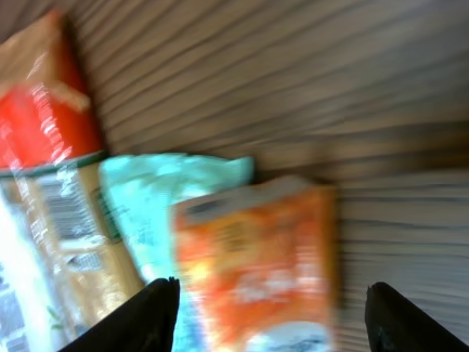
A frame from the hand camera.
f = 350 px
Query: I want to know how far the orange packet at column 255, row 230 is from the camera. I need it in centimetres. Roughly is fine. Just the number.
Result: 11
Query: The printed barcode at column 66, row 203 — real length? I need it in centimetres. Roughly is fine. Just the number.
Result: 3
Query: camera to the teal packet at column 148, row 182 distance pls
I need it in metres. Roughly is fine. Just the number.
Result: 0.16
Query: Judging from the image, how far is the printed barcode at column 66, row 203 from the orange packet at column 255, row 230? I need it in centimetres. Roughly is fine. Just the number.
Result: 13
